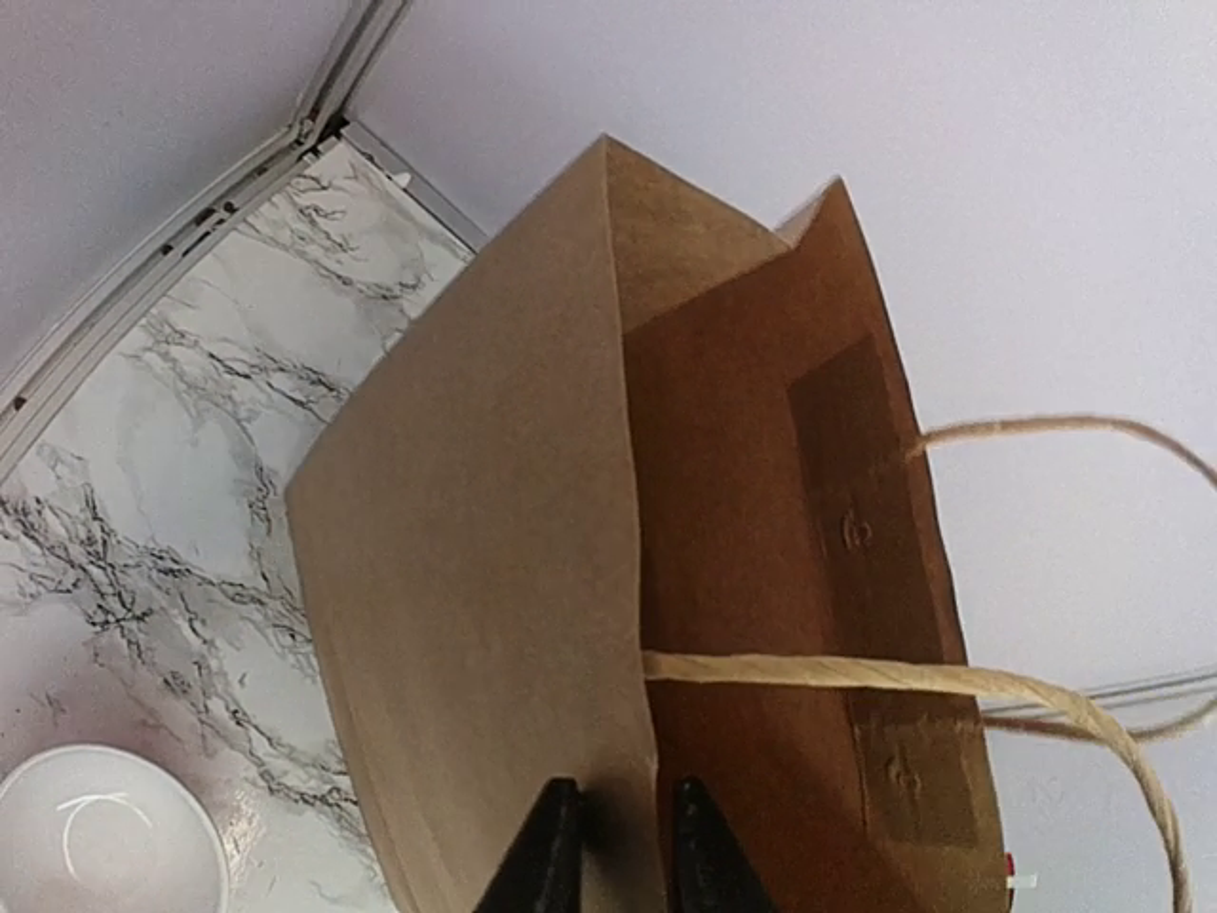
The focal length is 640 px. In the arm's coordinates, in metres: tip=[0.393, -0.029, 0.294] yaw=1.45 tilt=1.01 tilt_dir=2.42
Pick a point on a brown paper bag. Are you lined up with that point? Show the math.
Brown paper bag: pixel (546, 446)
Where the gripper would land, going straight down: (511, 780)
Offset right in the image ~ -0.010 m (measured in the arm's xy plane; from this camera angle, the point appears right of the landing spot)
Offset up in the image ~ 0.060 m
Image right, in the arm's axes = (cos(yaw), sin(yaw)) = (cos(1.45), sin(1.45)) = (0.121, 0.993)
Image up, in the arm's axes = (-sin(yaw), cos(yaw)) = (-0.993, 0.121)
Move = offset right * image right + offset up * image up = -0.010 * (0.121, 0.993) + 0.060 * (-0.993, 0.121) = (-0.061, -0.003) m
Target = tip + move = (0.393, -0.029) + (-0.061, -0.003) = (0.332, -0.032) m
Distance to move = sqrt((-0.061)**2 + (-0.003)**2) = 0.061 m
Lined up (within 0.02 m)? 0.061 >= 0.02, so no
